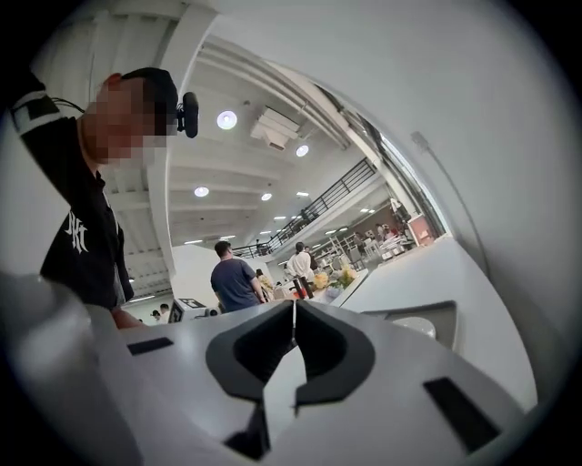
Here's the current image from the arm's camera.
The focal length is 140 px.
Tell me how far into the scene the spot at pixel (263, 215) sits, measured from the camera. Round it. roughly 703 cm
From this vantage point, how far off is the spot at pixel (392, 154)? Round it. roughly 227 cm
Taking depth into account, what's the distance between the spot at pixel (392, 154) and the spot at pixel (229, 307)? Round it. roughly 385 cm
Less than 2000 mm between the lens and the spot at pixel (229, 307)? yes
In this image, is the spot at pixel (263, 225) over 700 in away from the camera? no
